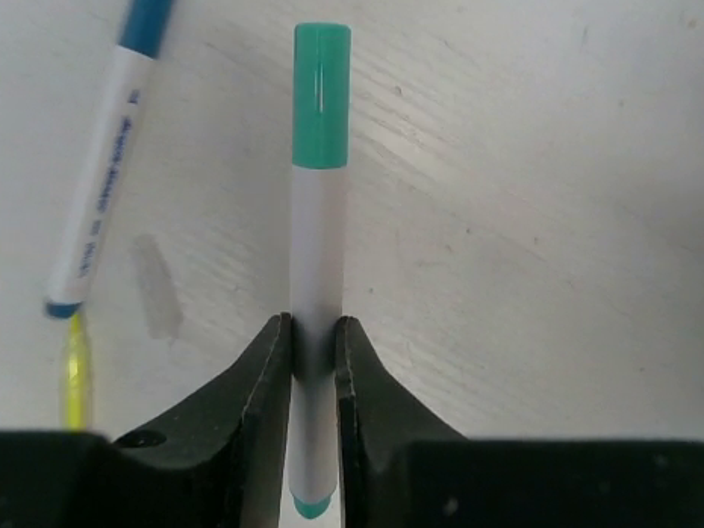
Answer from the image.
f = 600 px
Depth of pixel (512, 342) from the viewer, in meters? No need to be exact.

Roughly 0.22m.

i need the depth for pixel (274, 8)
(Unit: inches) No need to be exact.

I'd say 7in.

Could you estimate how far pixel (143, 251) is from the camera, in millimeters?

204mm from the camera.

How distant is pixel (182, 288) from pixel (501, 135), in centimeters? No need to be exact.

About 12cm, straight-line.

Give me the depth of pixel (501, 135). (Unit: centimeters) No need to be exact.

Maybe 20cm.

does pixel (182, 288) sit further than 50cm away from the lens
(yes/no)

No

